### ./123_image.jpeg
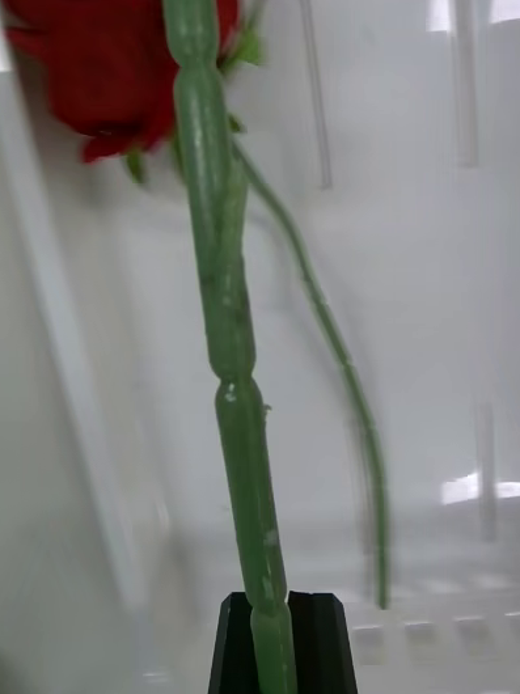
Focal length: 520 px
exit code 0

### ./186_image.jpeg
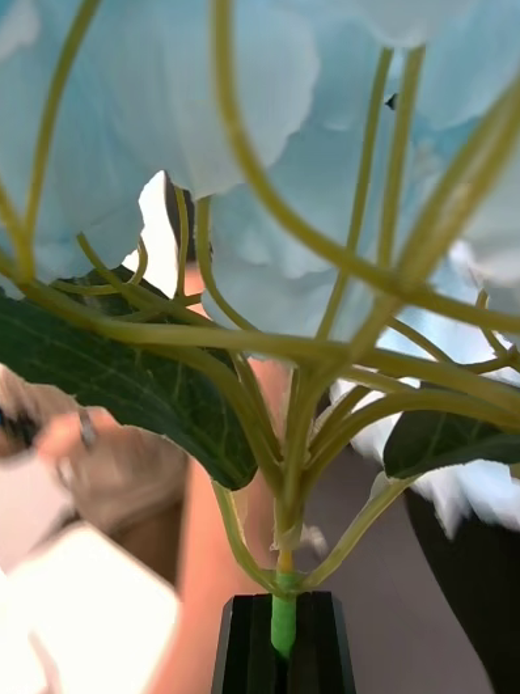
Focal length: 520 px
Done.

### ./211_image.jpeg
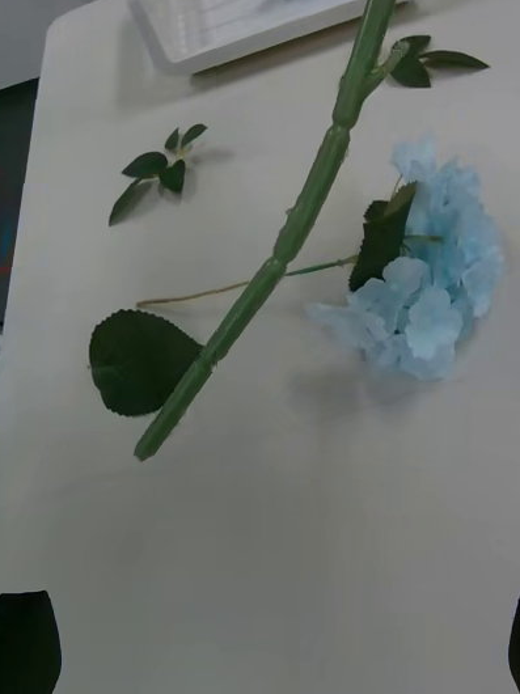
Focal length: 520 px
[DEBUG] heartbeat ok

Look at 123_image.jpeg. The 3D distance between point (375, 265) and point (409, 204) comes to 1.1 inches.
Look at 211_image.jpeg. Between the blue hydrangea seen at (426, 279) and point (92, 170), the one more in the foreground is the blue hydrangea seen at (426, 279).
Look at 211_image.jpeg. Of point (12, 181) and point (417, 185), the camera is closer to point (417, 185).
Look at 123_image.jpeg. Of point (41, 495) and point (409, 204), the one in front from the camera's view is point (409, 204).
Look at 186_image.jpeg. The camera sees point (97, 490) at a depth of 54.8 inches.
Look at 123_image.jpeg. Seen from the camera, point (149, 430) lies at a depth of 10.1 inches.
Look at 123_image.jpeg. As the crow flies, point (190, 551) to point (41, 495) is 3.3 inches.
